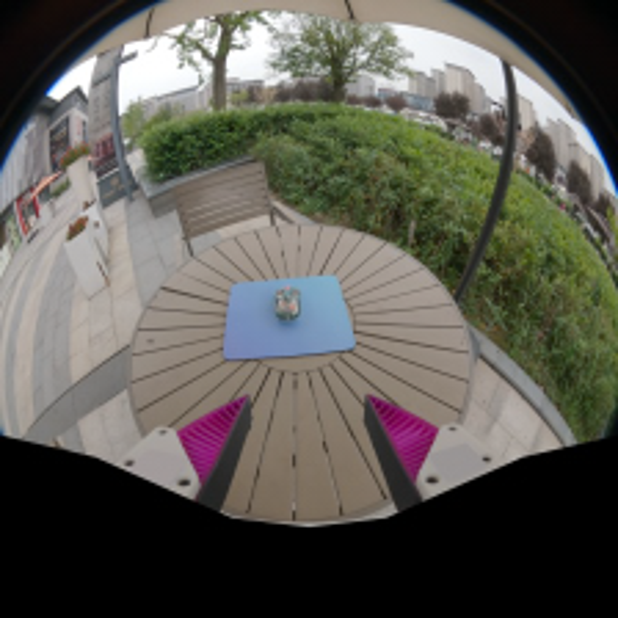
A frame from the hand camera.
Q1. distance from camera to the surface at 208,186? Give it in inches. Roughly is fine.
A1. 39 inches

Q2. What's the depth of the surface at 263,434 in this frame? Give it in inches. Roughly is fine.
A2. 14 inches

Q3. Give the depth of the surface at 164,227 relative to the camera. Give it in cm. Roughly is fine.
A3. 233 centimetres

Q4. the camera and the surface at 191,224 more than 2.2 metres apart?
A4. No

